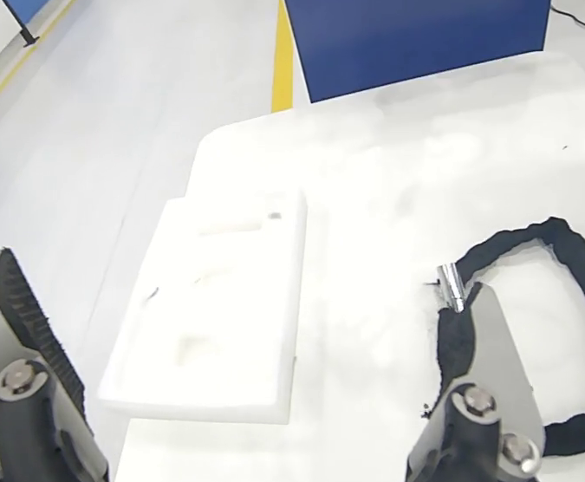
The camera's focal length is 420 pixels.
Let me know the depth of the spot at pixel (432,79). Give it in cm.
Depth: 69.3 centimetres.
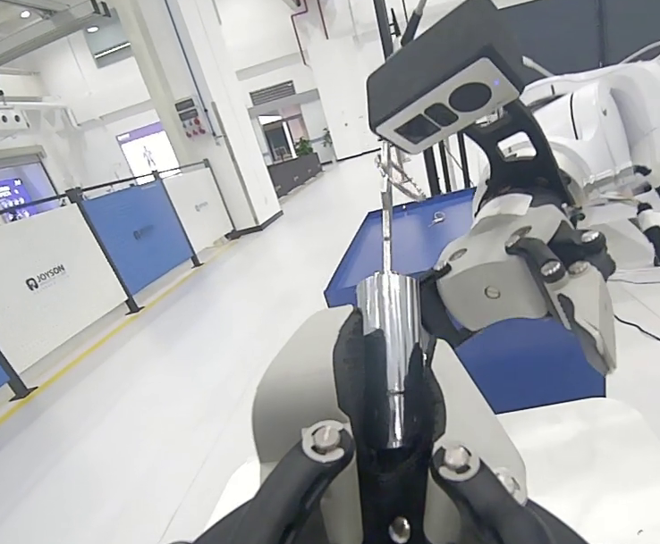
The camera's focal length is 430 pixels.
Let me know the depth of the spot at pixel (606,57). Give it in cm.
Depth: 352.4 centimetres.
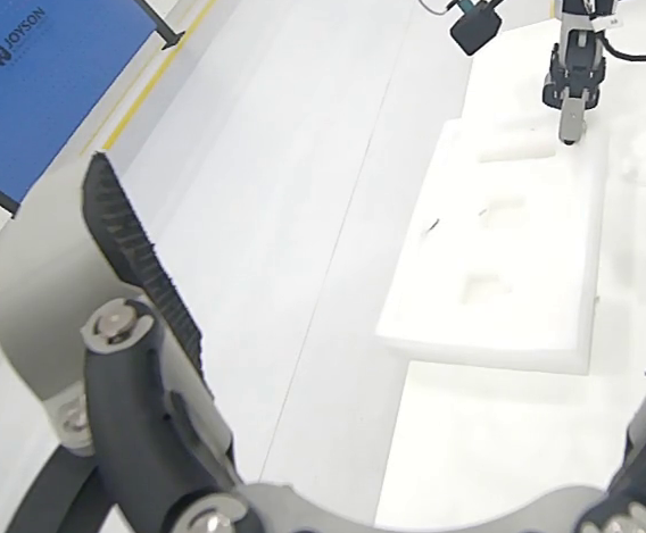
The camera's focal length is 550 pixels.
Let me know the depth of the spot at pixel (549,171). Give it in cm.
Depth: 54.2 centimetres.
